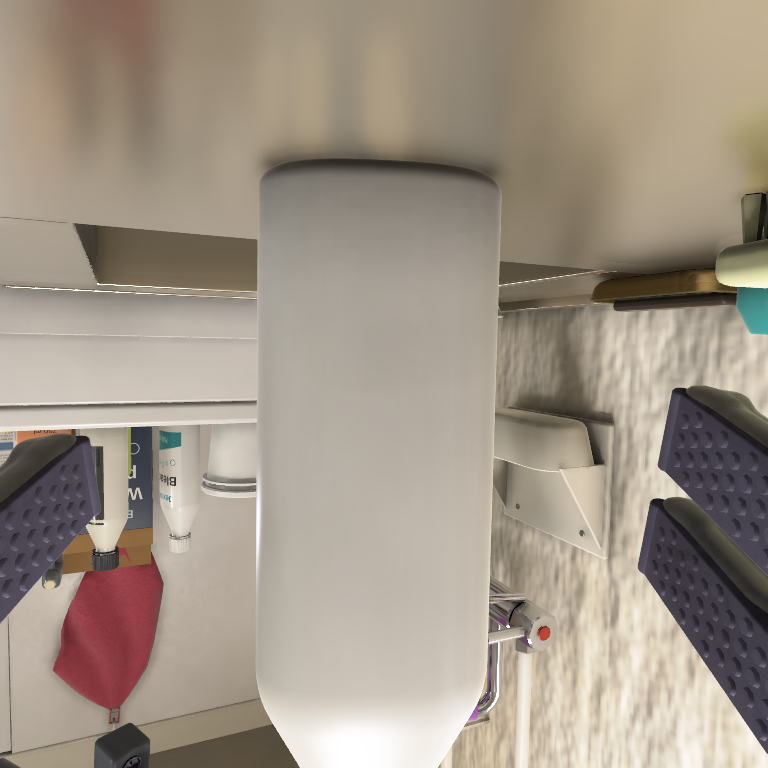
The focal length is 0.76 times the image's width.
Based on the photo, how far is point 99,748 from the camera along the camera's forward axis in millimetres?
344

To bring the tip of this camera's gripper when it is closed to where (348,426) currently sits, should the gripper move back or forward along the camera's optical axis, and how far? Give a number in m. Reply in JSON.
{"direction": "forward", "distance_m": 0.063}

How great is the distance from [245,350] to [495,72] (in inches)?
28.29

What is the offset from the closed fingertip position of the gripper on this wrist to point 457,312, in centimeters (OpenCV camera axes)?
(2.6, -4.4, 6.6)

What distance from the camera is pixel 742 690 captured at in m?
0.097

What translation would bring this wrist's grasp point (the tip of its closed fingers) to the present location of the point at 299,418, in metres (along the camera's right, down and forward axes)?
(-0.026, -0.009, 0.064)

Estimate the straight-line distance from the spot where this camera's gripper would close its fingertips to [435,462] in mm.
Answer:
70

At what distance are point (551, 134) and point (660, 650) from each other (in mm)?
586

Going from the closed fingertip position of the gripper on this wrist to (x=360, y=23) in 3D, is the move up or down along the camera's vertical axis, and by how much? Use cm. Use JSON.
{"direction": "up", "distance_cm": 8.8}

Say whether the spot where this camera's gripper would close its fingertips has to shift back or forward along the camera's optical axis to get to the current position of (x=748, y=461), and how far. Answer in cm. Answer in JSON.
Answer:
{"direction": "back", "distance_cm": 3.3}

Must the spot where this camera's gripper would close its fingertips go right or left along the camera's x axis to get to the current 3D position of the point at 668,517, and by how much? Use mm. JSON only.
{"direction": "right", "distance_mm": 61}

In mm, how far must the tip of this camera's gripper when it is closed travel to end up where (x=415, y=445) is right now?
66

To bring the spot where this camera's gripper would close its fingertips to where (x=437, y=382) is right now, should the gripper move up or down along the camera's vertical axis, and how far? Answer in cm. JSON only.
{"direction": "up", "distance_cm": 2.1}

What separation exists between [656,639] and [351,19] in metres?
0.646

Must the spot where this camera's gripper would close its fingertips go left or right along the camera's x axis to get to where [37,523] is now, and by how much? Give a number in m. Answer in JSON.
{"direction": "left", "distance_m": 0.061}

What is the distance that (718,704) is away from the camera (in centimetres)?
53.2

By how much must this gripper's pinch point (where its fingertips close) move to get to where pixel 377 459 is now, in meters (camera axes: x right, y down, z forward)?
(0.000, 0.004, 0.064)

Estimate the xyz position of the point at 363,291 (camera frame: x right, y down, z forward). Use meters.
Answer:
(-0.007, -0.030, 0.189)

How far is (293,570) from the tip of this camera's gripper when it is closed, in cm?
8.4

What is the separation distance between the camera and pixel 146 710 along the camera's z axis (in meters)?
1.377
